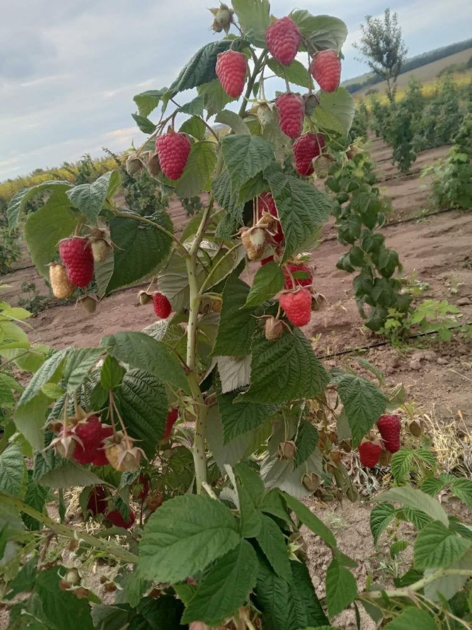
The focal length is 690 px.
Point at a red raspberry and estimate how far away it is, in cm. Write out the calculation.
Pixel: (77, 260)
Opposite edges: (72, 236), (84, 286)
Span in the image = √((84 − 72)² + (286 − 236)²) = 51 px
Real span ≈ 3.1 cm
Depth = focal length × real span ÷ span in the image = 690 × 3.1 ÷ 51 = 41.9 cm
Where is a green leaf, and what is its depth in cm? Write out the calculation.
Pixel: (185, 537)
Opposite edges: (138, 566), (230, 511)
Span in the image = √((230 − 138)² + (566 − 511)²) = 107 px
Real span ≈ 5.5 cm
Depth = focal length × real span ÷ span in the image = 690 × 5.5 ÷ 107 = 35.5 cm
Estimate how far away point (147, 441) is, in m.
0.44
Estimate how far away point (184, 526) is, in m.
0.35
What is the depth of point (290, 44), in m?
0.40
